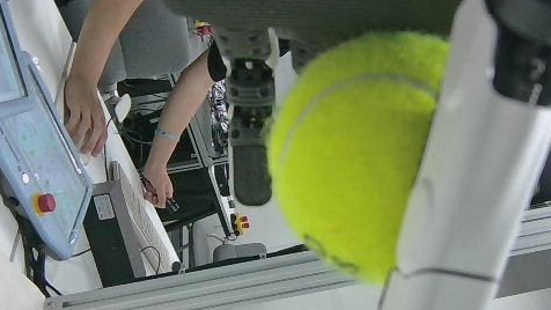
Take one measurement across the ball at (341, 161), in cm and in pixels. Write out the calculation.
Real span ~ 5.3 cm
Endpoints: (318, 252), (374, 33)
Apparent span = sqrt((374 - 318)**2 + (252 - 33)**2) = 226 px
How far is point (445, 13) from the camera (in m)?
0.104
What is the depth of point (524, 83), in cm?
8.2
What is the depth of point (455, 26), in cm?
8.8
